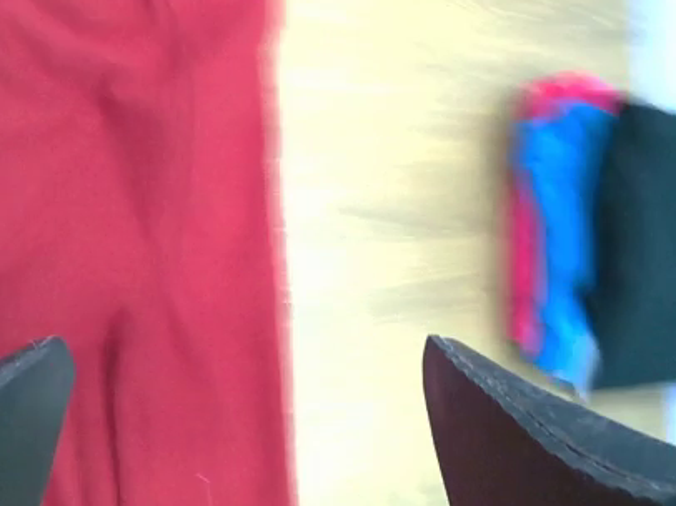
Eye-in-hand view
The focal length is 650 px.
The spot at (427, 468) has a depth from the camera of 49.9 centimetres.
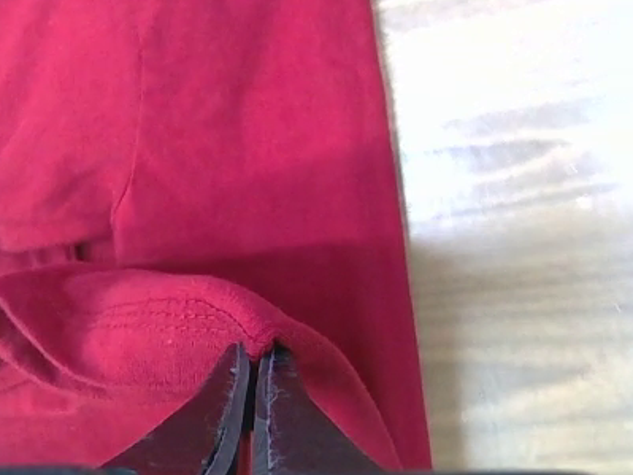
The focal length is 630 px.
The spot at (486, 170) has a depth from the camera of 20.8 centimetres.
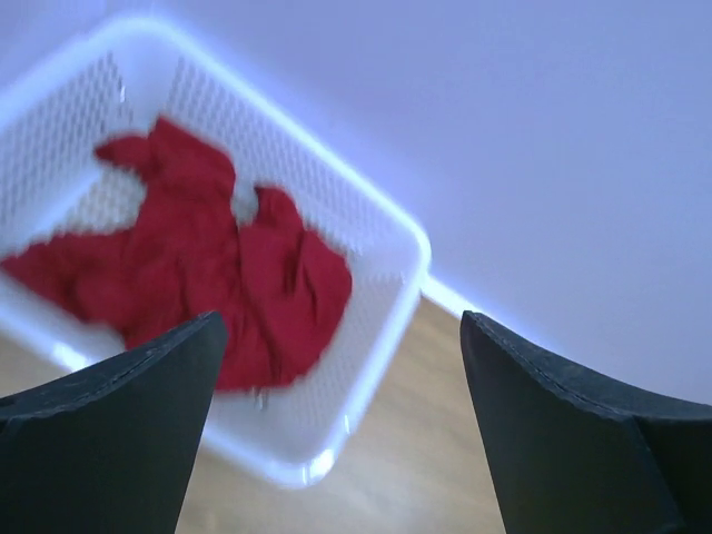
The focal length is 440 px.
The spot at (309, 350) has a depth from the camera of 43.4 centimetres.
